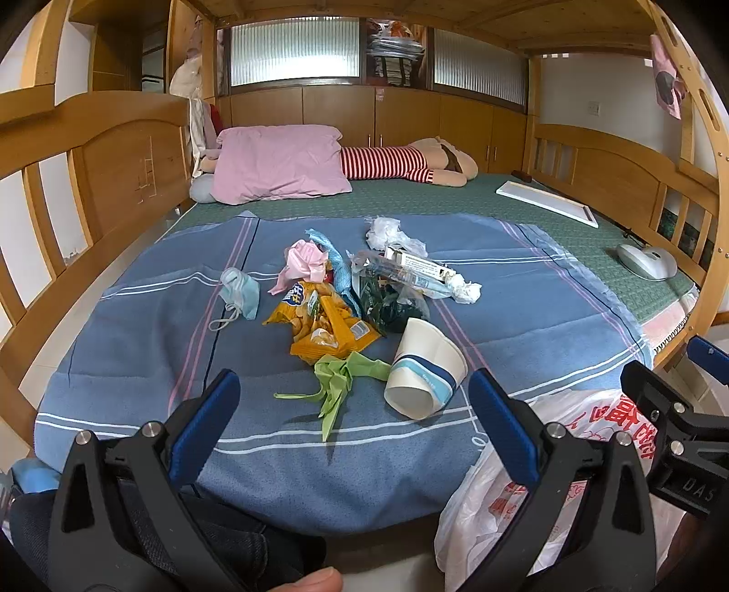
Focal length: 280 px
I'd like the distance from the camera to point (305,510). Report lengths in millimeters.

192 mm

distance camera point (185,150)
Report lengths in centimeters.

88.1 cm

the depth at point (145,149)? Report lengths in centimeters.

59.6 cm

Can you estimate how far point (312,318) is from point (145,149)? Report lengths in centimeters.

80.0 cm

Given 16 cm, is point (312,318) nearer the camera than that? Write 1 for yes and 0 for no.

0

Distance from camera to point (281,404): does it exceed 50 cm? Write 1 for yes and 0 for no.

0

